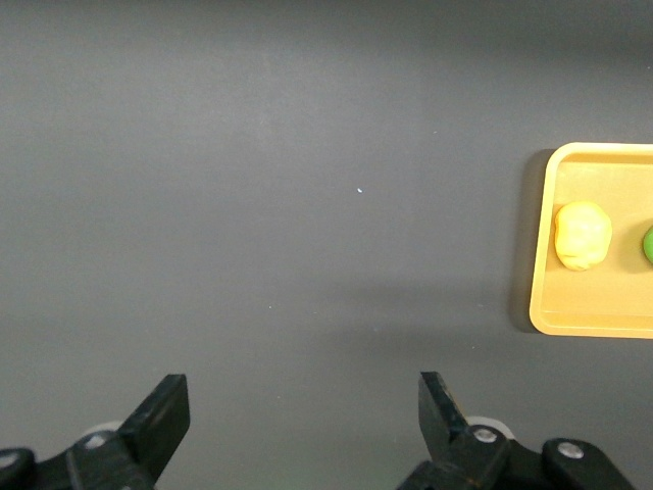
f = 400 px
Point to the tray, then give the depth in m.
(571, 320), 0.554 m

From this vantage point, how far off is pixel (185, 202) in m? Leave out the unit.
0.559

